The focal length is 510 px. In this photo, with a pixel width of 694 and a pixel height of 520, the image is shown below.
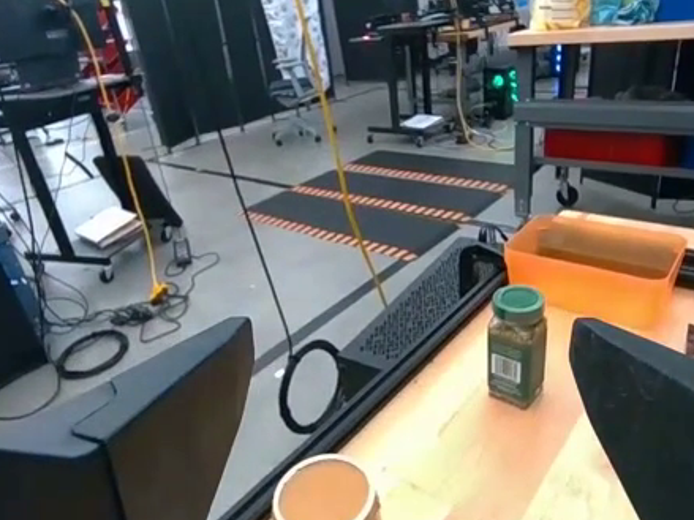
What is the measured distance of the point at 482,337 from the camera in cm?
57.4

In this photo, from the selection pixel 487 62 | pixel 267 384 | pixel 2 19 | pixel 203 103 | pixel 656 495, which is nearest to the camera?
pixel 656 495

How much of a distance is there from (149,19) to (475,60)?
3.045m

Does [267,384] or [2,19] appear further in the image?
[2,19]

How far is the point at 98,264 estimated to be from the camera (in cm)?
280.6

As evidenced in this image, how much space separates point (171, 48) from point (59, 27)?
250.4 centimetres

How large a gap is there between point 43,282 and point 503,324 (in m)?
3.016

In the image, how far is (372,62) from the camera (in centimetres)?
595.9

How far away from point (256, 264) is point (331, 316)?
73.7cm

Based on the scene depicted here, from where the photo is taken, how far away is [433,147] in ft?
14.109

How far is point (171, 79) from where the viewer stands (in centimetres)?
492.7

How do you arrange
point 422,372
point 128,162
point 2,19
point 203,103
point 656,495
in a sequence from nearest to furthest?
point 656,495 → point 422,372 → point 2,19 → point 128,162 → point 203,103

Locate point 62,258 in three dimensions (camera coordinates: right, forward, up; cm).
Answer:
(-153.7, 281.6, 0.8)

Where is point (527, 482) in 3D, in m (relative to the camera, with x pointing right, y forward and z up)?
(0.143, 0.400, -0.177)

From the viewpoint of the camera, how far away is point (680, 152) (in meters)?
2.050

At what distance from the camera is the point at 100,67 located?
272.0cm

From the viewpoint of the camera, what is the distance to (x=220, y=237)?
315.9 cm

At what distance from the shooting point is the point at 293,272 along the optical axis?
2.629 m

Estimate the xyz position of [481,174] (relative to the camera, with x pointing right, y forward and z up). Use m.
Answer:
(0.951, 3.582, 0.602)

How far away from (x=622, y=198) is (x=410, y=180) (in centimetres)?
139.3

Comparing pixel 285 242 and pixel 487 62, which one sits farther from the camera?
pixel 487 62

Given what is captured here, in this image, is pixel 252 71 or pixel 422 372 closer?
pixel 422 372

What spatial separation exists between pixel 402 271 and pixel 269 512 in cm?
211.4
